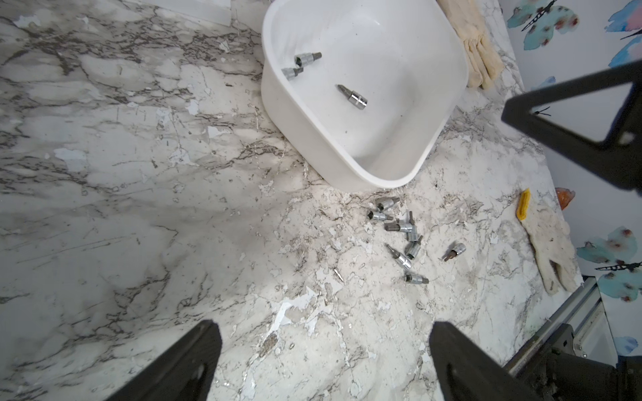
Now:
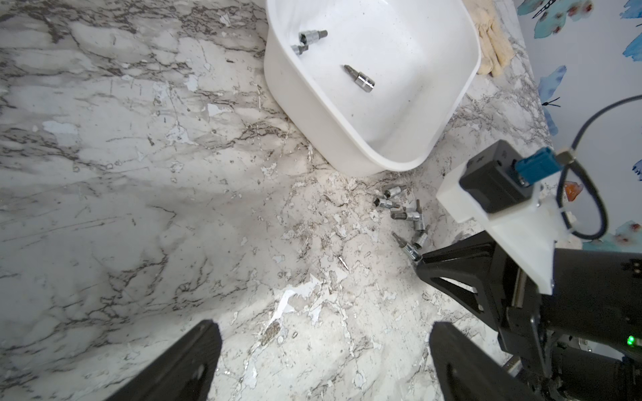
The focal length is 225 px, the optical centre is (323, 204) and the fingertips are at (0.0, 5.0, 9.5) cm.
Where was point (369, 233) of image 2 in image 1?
[363, 245]
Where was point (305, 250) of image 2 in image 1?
[301, 264]
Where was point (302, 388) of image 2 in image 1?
[299, 398]
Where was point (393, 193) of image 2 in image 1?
[386, 205]
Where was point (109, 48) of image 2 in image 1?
[116, 78]
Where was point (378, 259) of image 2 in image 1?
[373, 271]
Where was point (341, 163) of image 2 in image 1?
[335, 179]
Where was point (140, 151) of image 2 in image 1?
[145, 173]
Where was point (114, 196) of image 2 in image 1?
[120, 217]
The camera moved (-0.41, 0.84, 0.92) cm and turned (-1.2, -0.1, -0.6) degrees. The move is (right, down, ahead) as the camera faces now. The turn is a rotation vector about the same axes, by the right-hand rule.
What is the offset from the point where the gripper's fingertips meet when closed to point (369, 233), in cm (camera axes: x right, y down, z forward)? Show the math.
In image 1: (363, 245)
Lens distortion: small
Without the rotation = (363, 245) rotated by (1.2, 0.1, 0.6) degrees = (363, 241)
Shift in y = 241 − 233 = 8 px, too small to triangulate
Depth ≈ 22.6 cm
Right of the camera ≈ 4.6 cm
Down from the camera ≈ 2.7 cm
Offset = (right, down, depth) − fingertips = (4.6, 2.7, 22.6) − (0.0, 5.0, 9.5) = (4.6, -2.3, 13.1) cm
Would closing now pinch that exact spot? no
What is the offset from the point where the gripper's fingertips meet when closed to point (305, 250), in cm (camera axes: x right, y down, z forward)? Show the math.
In image 1: (301, 264)
Lens distortion: small
Without the rotation = (301, 264) rotated by (1.2, 0.1, 0.6) degrees = (301, 259)
Shift in y = 259 − 250 = 9 px, too small to triangulate
Depth ≈ 19.3 cm
Right of the camera ≈ -1.5 cm
Down from the camera ≈ 3.7 cm
Offset = (right, down, depth) − fingertips = (-1.5, 3.7, 19.3) − (0.0, 5.0, 9.5) = (-1.5, -1.3, 9.8) cm
Would closing now pinch that exact spot? no
